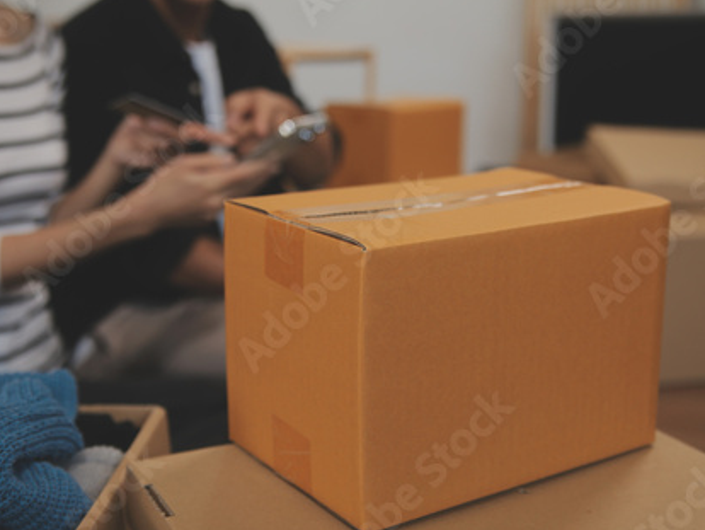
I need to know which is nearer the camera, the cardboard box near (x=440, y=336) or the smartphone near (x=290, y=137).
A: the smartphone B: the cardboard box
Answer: B
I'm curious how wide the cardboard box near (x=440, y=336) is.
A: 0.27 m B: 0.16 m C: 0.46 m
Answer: A
